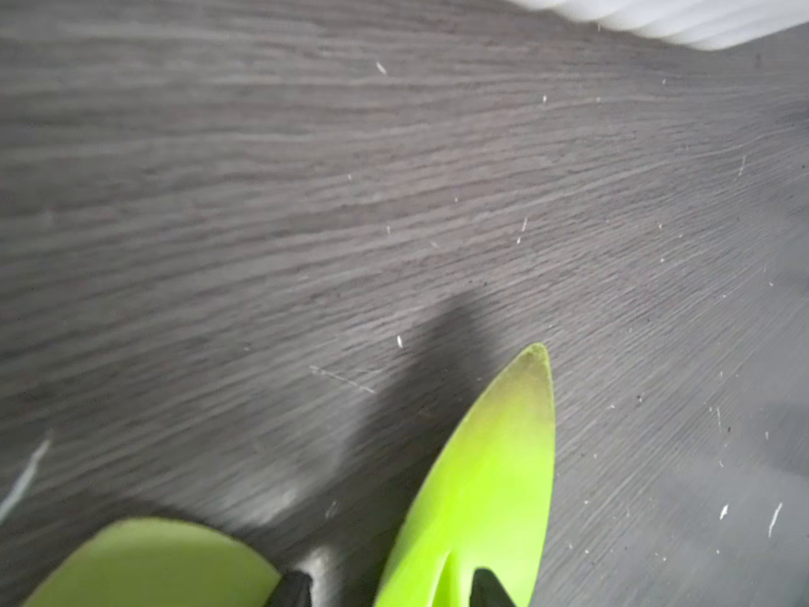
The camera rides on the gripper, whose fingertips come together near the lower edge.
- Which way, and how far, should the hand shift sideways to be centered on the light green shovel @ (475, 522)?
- right 2.4 centimeters
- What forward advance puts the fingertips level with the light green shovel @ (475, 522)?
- 1.8 centimeters
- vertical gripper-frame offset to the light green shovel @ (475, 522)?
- up 0.2 centimeters
